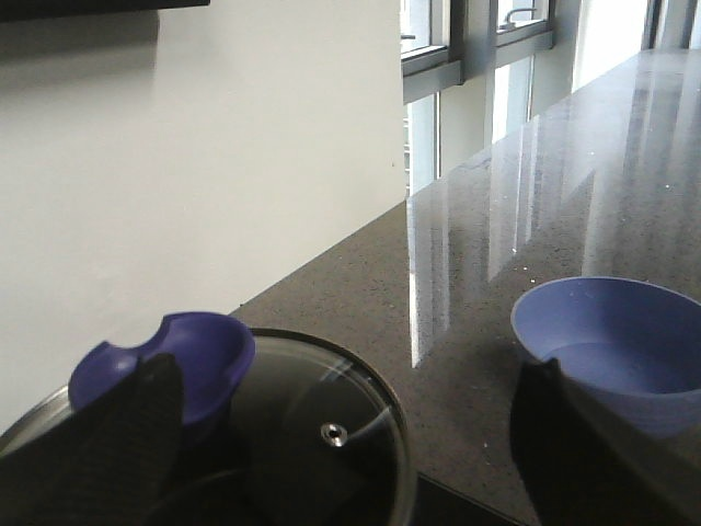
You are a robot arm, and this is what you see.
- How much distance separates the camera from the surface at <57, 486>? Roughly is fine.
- 7 cm.
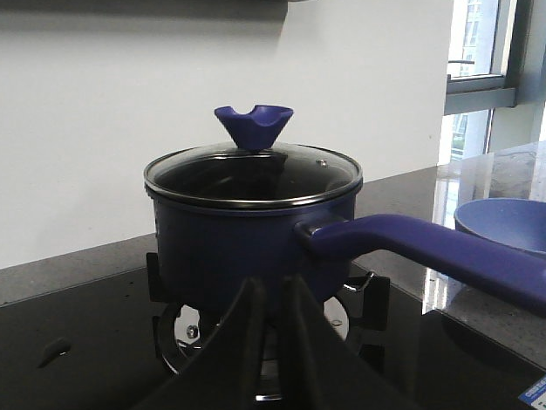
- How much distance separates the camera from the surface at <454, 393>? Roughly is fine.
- 32 cm.
